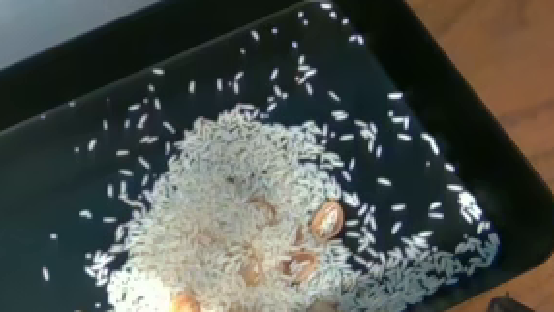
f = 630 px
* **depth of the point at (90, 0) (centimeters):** 33.3
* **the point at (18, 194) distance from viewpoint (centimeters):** 30.4
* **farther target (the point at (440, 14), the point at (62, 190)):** point at (440, 14)
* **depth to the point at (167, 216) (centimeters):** 30.4
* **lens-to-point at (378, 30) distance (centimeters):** 33.4
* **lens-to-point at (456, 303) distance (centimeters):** 28.4
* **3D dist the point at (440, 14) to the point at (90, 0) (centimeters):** 19.0
